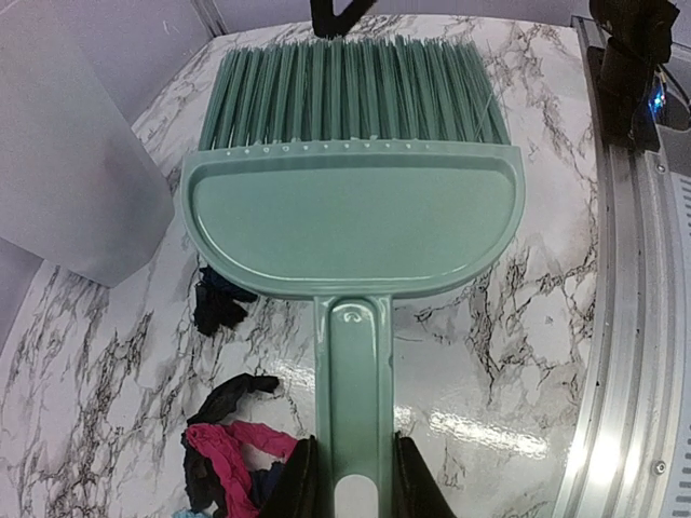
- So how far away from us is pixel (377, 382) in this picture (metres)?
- ~0.100 metres
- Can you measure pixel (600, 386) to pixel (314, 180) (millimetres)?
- ~237 millimetres
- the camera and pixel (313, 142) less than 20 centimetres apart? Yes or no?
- yes
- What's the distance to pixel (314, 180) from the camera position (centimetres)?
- ~11.4 centimetres
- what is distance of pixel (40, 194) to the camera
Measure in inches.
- ~8.9 inches
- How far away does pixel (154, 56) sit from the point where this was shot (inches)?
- ~22.4 inches
